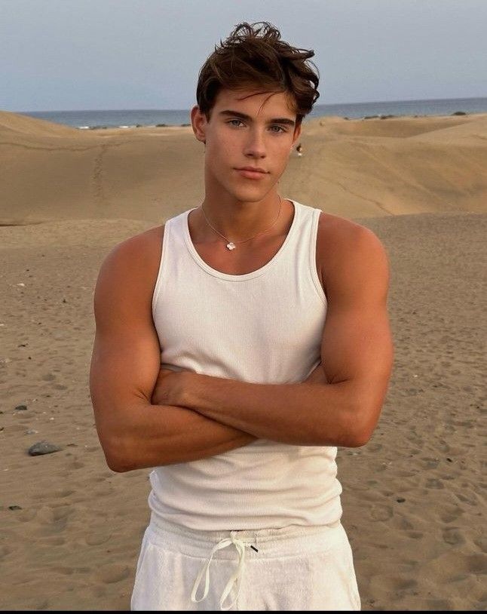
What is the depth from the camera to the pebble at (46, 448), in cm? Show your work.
Edges: (27, 453), (61, 447)
Actual size across the line of sight ≈ 25.7 cm
Size in the image = √((61 - 27)² + (453 - 447)²) = 35 px
Focal length ≈ 870 px
Depth = focal length × actual size / size in the image = 870 × 25.7 / 35 = 638.8 cm
